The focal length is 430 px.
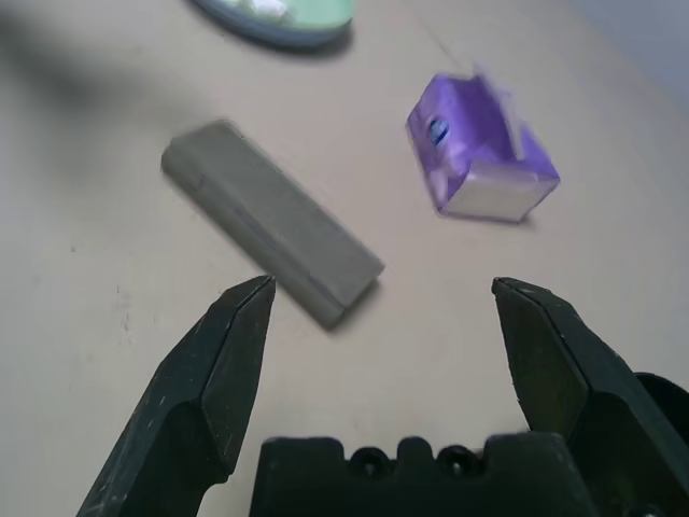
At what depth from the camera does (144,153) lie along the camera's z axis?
0.274 meters

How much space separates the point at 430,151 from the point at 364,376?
0.689 ft

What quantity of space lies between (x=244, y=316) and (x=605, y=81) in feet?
2.911

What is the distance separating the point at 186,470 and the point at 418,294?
0.240 m

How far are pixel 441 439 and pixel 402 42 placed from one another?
0.456m

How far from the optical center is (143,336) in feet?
0.697

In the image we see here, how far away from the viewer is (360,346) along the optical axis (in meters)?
0.260

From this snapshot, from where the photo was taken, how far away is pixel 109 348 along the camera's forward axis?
203mm

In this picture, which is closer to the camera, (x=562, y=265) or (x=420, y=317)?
(x=420, y=317)

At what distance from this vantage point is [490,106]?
0.358 m

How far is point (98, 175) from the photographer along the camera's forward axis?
25.2 centimetres

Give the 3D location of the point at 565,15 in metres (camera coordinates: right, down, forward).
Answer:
(0.486, -0.524, 0.903)

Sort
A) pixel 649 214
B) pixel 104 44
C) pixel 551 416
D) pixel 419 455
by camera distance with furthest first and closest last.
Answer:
pixel 649 214, pixel 104 44, pixel 551 416, pixel 419 455

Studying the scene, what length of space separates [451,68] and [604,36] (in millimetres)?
732

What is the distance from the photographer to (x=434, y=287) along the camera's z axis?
1.024 ft

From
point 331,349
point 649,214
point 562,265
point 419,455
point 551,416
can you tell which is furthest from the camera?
point 649,214

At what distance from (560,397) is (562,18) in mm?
1047

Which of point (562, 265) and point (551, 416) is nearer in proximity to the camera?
point (551, 416)

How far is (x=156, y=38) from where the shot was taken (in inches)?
13.45

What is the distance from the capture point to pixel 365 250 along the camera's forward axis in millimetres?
269

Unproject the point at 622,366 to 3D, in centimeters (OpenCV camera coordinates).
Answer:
(5.5, 2.1, 8.2)

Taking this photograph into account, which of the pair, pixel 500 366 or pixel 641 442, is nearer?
pixel 641 442

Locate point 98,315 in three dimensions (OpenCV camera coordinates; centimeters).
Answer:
(-12.1, 2.8, 20.9)
